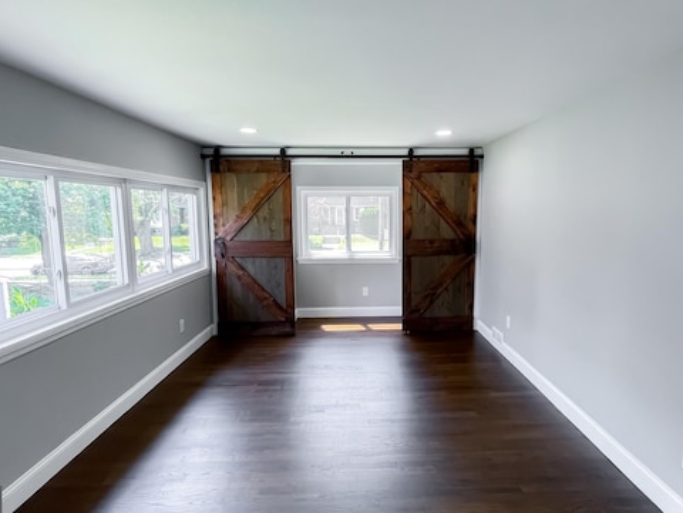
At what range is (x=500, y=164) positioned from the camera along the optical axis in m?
4.03

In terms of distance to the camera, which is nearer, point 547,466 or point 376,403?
point 547,466

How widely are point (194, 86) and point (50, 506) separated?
8.07 ft

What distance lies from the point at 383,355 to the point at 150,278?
242 centimetres

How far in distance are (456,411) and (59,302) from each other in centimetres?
286

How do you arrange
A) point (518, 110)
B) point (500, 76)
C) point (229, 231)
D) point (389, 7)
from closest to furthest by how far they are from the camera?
1. point (389, 7)
2. point (500, 76)
3. point (518, 110)
4. point (229, 231)

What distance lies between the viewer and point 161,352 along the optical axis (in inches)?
145

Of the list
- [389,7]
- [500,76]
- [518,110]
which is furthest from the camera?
[518,110]

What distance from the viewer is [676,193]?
68.5 inches

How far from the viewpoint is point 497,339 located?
13.7ft

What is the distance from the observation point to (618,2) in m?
1.33

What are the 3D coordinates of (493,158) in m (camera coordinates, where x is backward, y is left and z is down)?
(-4.24, -1.77, -1.13)

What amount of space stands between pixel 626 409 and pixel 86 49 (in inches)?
137

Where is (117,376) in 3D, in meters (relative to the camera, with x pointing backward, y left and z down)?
(-3.03, 1.68, 0.91)

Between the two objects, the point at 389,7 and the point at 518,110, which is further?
the point at 518,110

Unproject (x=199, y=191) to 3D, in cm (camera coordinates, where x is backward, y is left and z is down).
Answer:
(-469, 167, -77)

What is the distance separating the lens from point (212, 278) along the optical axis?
4.90 m

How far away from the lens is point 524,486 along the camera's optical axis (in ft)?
6.74

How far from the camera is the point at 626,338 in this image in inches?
83.0

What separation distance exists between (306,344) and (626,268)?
132 inches

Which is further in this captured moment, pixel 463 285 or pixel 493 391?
pixel 463 285

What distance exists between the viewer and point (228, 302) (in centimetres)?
493

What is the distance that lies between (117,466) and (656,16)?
11.8ft
